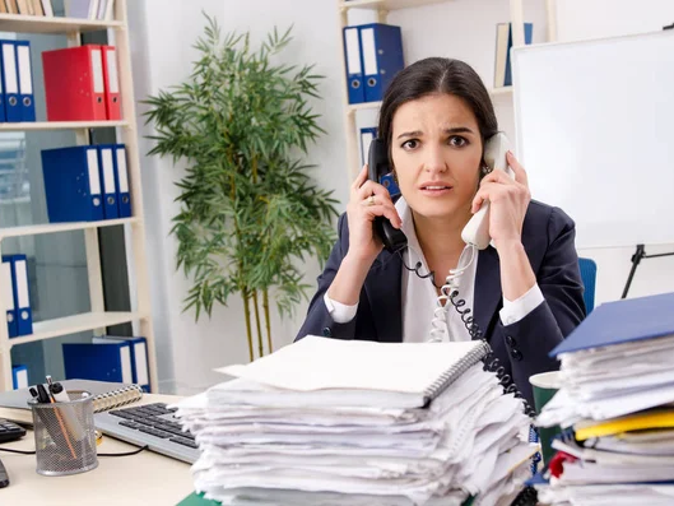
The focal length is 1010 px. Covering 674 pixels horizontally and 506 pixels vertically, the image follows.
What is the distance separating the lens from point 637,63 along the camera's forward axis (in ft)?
10.9

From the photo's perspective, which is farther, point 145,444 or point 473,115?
point 473,115

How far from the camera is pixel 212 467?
102 cm

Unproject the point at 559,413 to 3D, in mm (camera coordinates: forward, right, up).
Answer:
(864, 190, -137)

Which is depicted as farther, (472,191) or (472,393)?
(472,191)

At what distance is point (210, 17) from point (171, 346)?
62.8 inches

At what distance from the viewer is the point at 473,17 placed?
421 cm

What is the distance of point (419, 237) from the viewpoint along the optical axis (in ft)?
6.82

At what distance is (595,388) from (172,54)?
4.15 meters

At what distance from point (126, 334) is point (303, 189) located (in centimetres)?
110

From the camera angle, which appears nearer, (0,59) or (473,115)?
(473,115)

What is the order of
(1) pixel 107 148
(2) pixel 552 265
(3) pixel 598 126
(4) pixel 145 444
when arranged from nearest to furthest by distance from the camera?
(4) pixel 145 444, (2) pixel 552 265, (3) pixel 598 126, (1) pixel 107 148

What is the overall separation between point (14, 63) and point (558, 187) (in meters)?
2.13

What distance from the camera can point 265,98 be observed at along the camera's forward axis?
447 cm

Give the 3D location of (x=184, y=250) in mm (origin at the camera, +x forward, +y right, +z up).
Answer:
(4579, -693, 12)

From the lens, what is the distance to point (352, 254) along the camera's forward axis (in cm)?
194

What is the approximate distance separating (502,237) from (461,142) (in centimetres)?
28

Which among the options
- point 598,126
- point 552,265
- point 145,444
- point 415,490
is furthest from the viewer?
point 598,126

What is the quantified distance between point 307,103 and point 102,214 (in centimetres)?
112

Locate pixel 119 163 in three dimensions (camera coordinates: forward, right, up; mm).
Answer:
(4307, -930, 381)

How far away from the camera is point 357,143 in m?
4.41

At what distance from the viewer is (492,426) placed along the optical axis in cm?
108

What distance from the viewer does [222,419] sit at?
3.29ft
